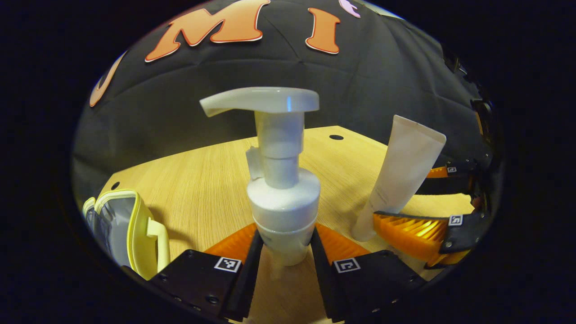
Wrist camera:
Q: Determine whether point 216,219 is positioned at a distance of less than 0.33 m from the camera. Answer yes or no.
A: yes
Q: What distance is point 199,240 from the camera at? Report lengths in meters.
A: Approximately 0.162 m.
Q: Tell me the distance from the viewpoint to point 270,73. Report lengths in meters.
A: The camera is 0.386 m from point 270,73.
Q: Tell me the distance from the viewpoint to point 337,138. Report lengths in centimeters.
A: 49.7 cm or so.
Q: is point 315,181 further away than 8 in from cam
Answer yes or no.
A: no
